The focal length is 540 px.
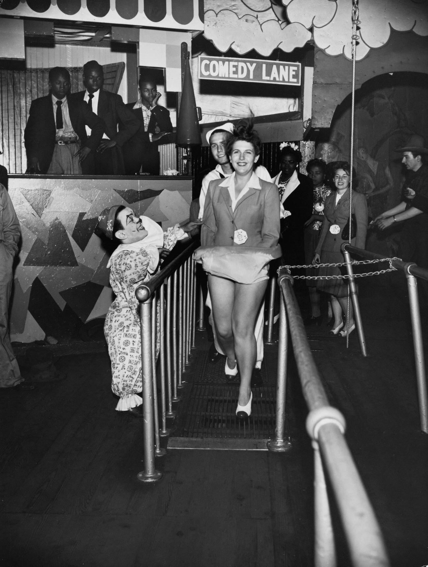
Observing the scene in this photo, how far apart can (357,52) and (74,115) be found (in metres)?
4.30

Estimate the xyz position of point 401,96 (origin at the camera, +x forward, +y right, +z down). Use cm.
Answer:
(880, 306, -304)

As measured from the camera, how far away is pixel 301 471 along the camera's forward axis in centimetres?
319

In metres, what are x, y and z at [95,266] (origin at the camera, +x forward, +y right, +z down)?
(6.50, -1.43, -0.20)

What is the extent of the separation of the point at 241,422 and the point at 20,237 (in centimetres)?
292

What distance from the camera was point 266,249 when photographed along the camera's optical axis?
3738 millimetres

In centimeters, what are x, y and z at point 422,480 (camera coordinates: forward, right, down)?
(307, 118, 112)

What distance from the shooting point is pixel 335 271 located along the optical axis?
6.27 meters

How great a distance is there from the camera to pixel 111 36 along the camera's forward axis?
7.05 meters

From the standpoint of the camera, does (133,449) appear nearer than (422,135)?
Yes

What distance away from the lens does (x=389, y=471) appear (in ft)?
10.5

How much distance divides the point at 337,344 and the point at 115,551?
3862 mm

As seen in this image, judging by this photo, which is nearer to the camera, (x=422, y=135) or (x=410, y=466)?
(x=410, y=466)

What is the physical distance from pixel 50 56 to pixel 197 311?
4.63 m

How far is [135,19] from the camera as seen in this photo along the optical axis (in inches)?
273

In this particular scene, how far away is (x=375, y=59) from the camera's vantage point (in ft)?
28.1

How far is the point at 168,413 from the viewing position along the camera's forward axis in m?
3.94

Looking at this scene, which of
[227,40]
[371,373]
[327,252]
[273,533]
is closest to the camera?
[273,533]

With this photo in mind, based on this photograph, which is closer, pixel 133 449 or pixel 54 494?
pixel 54 494

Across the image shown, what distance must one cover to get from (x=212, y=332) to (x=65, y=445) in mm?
2424

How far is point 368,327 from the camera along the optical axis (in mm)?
6648

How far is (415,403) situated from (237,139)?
97.1 inches

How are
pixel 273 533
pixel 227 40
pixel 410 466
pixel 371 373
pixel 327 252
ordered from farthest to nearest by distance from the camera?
pixel 227 40 > pixel 327 252 > pixel 371 373 > pixel 410 466 > pixel 273 533
